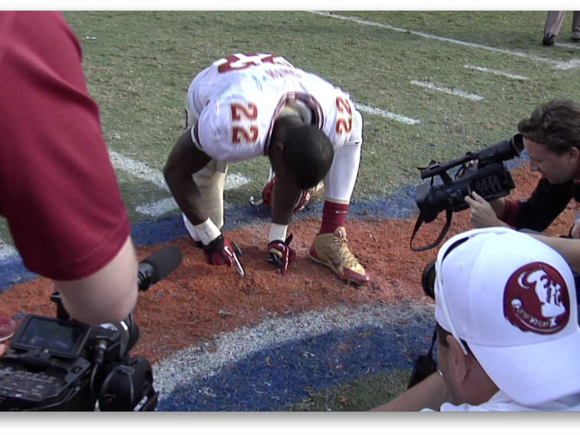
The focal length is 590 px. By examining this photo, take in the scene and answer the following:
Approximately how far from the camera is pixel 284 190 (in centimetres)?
327

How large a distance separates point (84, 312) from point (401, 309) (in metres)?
2.27

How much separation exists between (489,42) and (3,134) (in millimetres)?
8940

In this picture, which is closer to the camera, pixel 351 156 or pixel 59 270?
pixel 59 270

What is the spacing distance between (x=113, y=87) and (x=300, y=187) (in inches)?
135

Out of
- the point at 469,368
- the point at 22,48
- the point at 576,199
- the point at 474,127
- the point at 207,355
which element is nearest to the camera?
the point at 22,48

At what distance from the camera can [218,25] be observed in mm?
8506

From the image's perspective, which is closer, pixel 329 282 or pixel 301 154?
pixel 301 154

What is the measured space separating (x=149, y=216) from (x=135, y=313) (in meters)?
1.08

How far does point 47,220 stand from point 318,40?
302 inches

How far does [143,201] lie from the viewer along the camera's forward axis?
12.8 feet

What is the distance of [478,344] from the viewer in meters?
1.39

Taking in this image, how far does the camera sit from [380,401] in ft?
8.06

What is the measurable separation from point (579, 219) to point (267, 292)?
1.51 m

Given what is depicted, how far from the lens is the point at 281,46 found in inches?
299

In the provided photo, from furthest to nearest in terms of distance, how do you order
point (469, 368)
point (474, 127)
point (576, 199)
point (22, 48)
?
point (474, 127) → point (576, 199) → point (469, 368) → point (22, 48)

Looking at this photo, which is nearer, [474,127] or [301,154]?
[301,154]

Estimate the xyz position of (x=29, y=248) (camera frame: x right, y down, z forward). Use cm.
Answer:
(-40, 5, 91)

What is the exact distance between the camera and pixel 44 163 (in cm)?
84

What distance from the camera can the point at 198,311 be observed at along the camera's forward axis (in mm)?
2908

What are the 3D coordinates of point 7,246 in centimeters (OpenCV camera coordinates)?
(-157, 16, 327)

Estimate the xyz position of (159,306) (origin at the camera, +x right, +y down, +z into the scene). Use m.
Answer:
(-0.64, 0.44, 2.89)

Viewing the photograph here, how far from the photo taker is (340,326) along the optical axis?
2909mm
